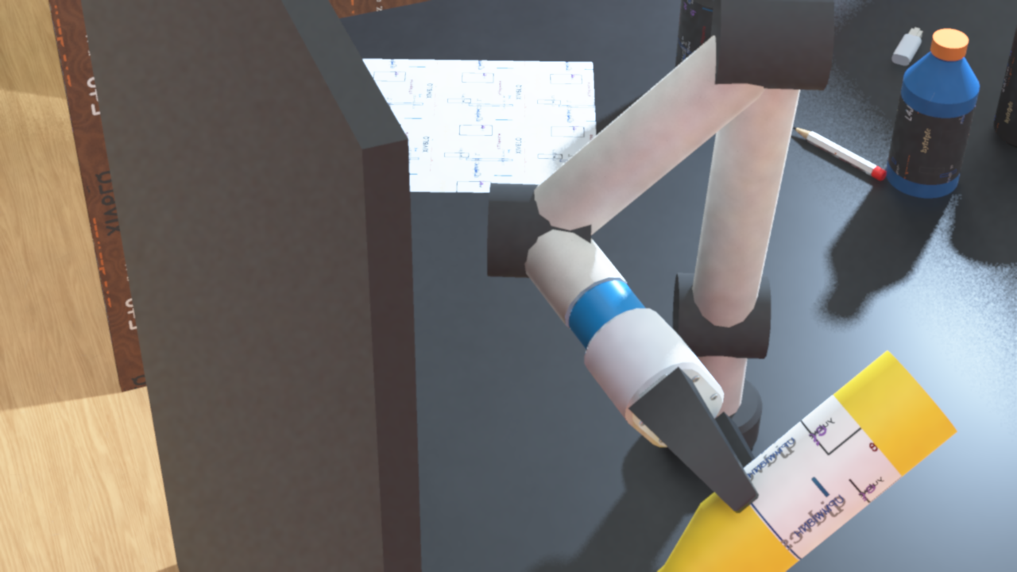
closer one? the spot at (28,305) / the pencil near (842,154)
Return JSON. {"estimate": "pencil near (842,154)"}
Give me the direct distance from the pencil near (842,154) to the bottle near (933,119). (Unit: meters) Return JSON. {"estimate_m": 0.11}
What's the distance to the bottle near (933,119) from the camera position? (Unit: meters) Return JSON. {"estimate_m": 1.55}
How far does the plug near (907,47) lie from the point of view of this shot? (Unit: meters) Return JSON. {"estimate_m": 1.77}
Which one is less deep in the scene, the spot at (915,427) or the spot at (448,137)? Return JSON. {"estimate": "spot at (915,427)"}
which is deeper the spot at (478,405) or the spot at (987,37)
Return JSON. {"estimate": "spot at (987,37)"}
